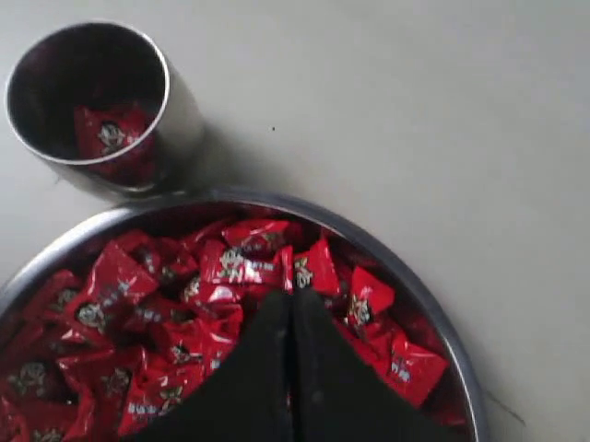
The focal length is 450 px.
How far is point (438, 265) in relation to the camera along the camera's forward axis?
0.244 m

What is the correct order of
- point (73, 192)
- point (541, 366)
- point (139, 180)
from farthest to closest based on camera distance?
point (73, 192) > point (541, 366) > point (139, 180)

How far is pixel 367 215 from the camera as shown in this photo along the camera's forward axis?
0.251 meters

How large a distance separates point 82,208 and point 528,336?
9.68 inches

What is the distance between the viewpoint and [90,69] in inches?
8.50

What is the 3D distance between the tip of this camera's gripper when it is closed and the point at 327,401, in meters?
0.052

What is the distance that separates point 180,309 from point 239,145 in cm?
9.7

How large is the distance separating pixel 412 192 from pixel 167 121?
0.455ft

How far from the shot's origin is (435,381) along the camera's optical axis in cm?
20.1

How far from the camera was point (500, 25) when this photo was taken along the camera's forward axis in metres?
0.282

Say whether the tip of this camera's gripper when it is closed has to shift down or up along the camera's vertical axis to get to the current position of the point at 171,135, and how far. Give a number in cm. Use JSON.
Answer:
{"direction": "up", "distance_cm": 6.1}

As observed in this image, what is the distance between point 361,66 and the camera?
10.84 inches

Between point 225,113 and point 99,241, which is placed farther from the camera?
point 225,113

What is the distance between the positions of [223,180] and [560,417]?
0.210 metres

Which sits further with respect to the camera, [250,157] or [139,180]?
[250,157]

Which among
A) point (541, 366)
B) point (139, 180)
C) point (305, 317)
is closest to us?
point (305, 317)

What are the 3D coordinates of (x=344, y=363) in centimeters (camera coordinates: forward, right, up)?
(8.1, 0.9, -2.9)

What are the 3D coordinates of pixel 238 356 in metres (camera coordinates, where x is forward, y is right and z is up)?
(0.083, -0.010, -0.028)

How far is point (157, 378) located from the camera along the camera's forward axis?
0.683 ft

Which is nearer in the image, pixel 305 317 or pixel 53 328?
pixel 305 317

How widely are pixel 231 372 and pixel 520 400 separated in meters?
0.206

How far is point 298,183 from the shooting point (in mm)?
256

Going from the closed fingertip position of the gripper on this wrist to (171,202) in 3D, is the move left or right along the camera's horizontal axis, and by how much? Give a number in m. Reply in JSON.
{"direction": "left", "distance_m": 0.057}

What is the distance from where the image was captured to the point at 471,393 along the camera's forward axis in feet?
0.629

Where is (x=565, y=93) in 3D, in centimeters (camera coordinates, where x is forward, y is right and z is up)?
(27.0, 16.0, 6.4)

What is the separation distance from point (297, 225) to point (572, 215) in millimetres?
155

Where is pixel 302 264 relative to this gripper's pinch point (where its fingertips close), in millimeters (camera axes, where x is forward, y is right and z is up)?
(96, 5, 2)
